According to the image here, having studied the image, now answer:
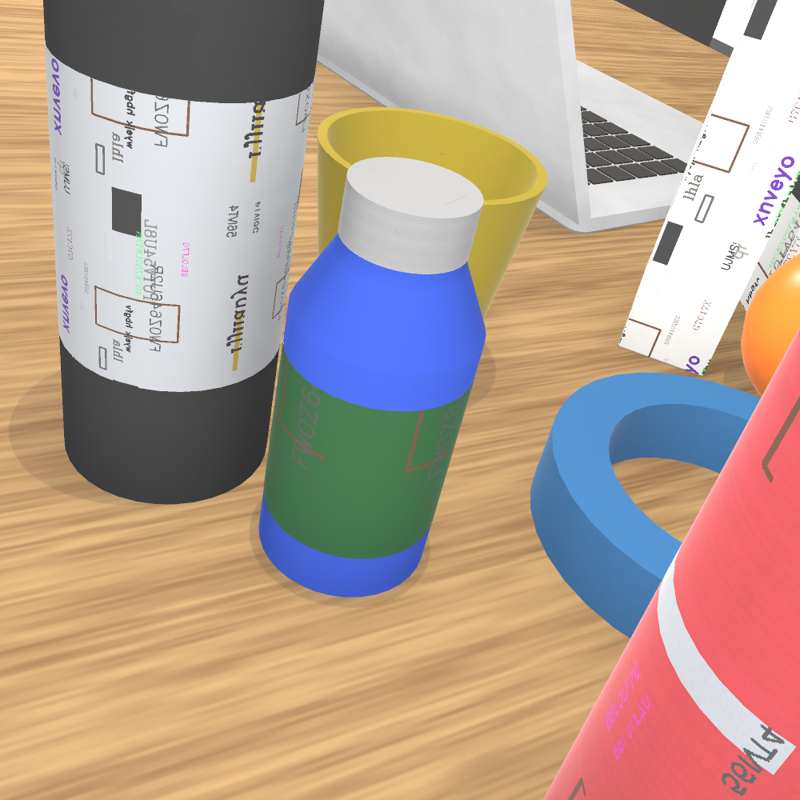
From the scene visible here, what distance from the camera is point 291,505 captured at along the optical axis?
0.725 feet

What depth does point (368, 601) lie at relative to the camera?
0.766 ft

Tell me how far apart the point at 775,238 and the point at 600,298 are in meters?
0.084

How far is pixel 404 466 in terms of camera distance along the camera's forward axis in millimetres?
208

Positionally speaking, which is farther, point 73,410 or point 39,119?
point 39,119

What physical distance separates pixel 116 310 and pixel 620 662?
13.8 cm

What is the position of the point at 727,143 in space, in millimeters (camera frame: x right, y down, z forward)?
(116, -91, 311)

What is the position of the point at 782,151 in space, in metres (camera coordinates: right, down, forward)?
(0.133, -0.086, 0.306)

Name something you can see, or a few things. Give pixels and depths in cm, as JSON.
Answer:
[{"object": "laptop", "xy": [519, 97], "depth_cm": 41.2}]

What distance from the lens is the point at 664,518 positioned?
0.283 meters

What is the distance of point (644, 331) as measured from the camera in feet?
1.175

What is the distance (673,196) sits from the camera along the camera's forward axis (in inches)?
19.14

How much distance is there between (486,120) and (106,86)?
304 millimetres

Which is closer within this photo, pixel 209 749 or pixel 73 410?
pixel 209 749

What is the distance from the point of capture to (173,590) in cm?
22.4

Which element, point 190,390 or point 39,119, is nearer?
point 190,390

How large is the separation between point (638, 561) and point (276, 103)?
0.473 feet

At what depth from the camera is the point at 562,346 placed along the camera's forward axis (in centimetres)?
35.8
